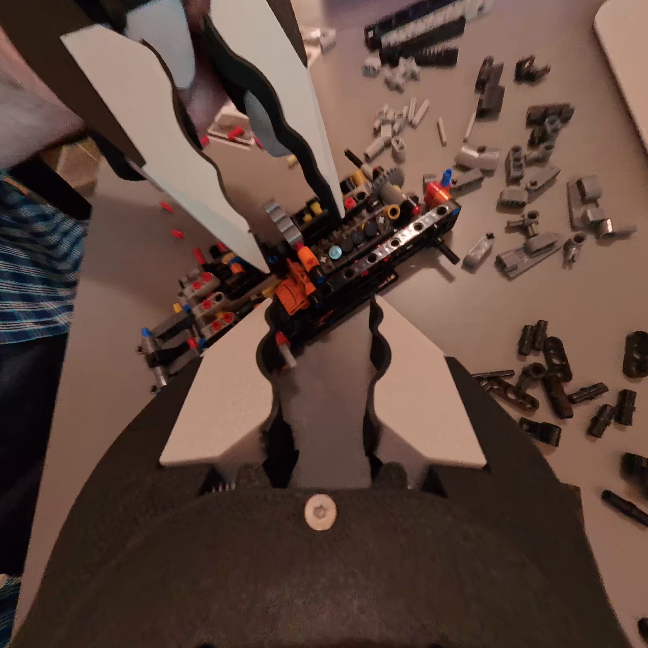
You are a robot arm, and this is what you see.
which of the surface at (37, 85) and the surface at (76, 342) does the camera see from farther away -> The surface at (76, 342).
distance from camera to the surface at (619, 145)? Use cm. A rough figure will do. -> Roughly 17cm.
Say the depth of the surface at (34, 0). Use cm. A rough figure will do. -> Roughly 9cm.
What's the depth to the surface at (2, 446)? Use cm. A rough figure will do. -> Roughly 20cm.
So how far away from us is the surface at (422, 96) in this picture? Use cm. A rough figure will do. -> Roughly 22cm.
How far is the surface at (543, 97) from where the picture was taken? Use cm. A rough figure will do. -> Roughly 19cm.
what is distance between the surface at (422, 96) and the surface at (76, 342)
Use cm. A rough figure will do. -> Roughly 35cm.
